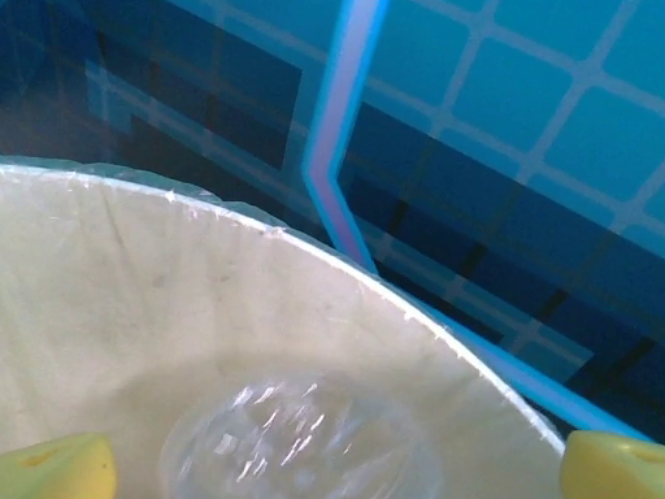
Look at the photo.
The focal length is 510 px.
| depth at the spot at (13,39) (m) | 0.30 |
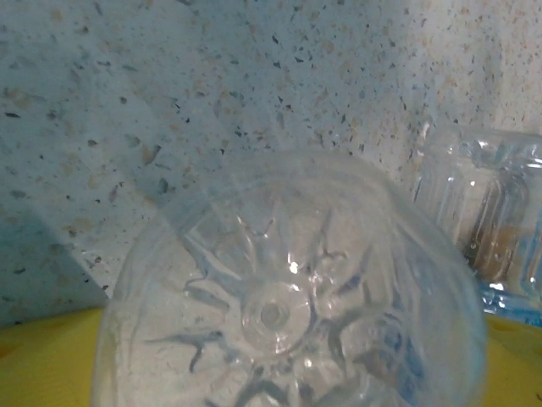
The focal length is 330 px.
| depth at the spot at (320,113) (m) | 0.12 |
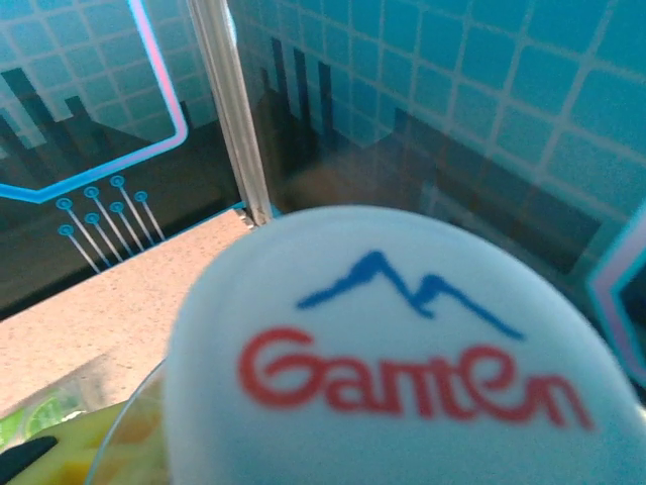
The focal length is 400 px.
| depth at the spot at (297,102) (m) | 0.45 |
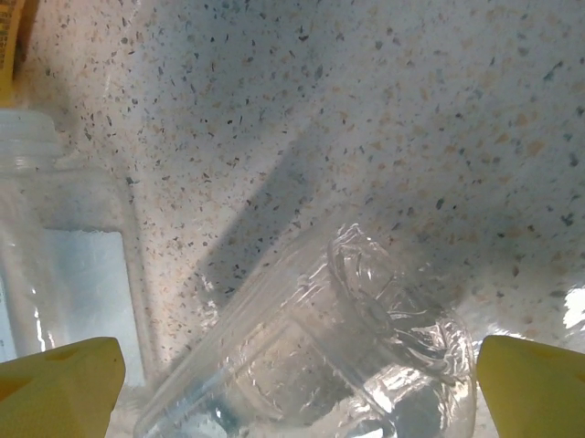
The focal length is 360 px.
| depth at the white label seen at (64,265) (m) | 0.19 |
